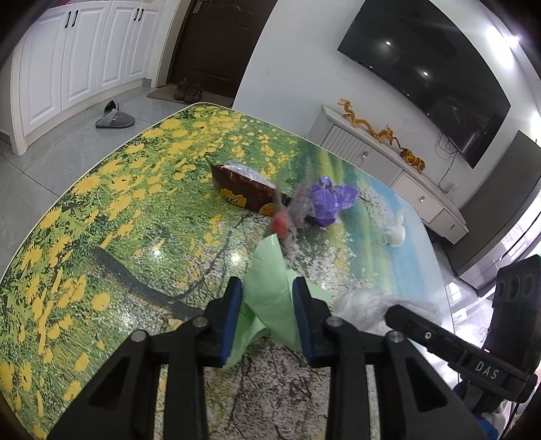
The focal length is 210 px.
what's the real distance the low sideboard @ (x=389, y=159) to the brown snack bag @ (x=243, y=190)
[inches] 51.5 in
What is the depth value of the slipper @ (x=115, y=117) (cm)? 89.7 cm
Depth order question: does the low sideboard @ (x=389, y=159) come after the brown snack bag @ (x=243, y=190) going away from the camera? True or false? true
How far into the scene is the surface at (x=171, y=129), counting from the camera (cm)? 26.9 cm
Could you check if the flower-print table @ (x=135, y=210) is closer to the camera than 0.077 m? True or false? false
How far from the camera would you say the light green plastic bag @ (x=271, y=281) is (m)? 0.117 m
